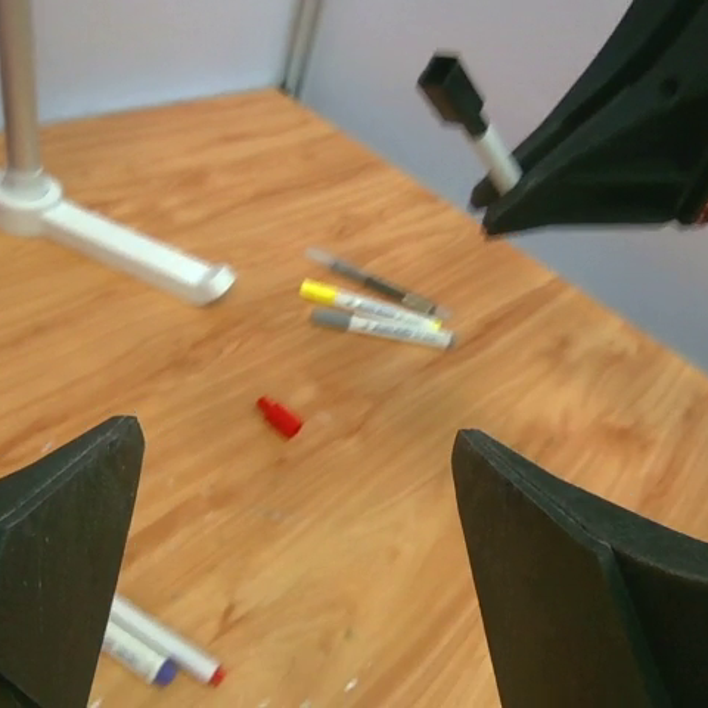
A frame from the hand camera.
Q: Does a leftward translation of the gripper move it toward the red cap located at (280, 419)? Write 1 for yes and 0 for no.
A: 1
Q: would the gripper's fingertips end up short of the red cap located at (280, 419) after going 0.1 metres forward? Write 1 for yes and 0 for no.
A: 1
